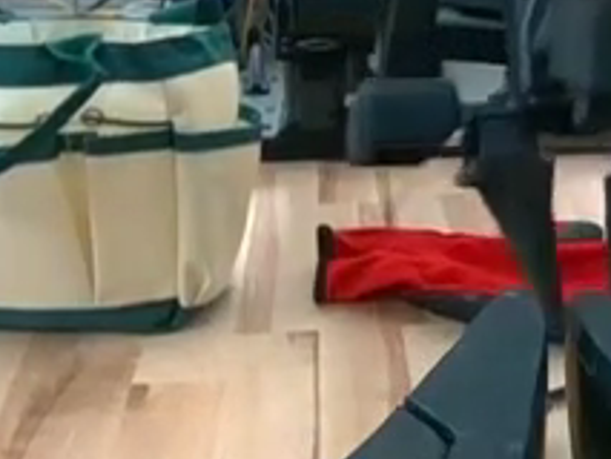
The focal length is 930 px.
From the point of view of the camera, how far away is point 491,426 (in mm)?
71

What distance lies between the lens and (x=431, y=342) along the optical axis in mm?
417

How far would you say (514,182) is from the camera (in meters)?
0.350

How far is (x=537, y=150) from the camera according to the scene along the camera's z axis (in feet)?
1.088

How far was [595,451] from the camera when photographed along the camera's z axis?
0.089m
